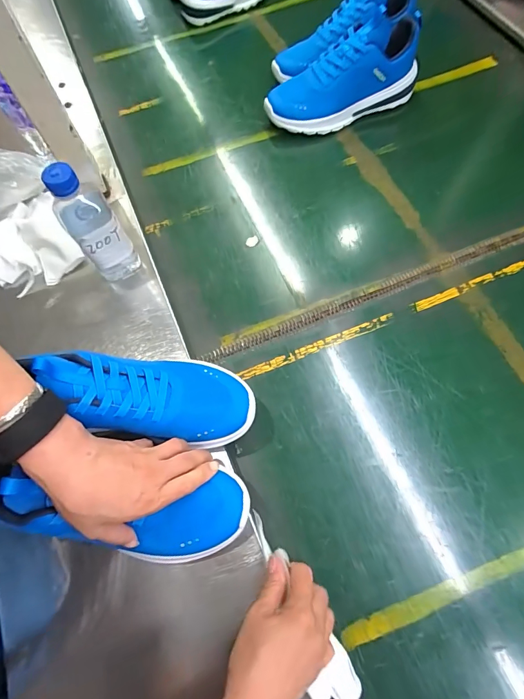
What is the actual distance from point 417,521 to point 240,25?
947 millimetres

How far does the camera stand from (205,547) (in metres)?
0.362

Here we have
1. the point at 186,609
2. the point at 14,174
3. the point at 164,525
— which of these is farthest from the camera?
the point at 186,609

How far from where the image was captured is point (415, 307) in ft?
1.660

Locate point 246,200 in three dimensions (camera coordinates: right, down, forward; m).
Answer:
(-0.025, -0.238, 0.590)

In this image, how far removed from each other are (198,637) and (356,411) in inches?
17.70

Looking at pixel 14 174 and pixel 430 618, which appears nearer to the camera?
pixel 430 618

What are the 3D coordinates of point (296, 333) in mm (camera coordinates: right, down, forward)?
(47, -22, 505)

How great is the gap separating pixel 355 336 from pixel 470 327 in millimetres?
149

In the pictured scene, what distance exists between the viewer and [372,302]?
20.14 inches

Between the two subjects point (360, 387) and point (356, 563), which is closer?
point (356, 563)

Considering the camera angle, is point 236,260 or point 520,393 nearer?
point 520,393

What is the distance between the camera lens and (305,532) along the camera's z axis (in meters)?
0.418

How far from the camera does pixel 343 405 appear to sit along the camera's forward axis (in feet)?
1.530

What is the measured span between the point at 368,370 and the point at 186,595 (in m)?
0.438

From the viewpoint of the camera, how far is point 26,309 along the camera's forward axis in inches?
19.92

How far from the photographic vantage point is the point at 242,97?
66.8cm

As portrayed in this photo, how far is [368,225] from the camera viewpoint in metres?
0.556

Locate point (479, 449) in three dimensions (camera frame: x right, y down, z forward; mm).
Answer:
(249, 113, 435)

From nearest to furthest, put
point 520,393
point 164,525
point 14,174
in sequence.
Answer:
point 164,525
point 520,393
point 14,174

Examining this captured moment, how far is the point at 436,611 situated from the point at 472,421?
20.3 cm

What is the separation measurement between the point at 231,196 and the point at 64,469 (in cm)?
47.0

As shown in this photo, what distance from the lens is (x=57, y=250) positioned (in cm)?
51.3
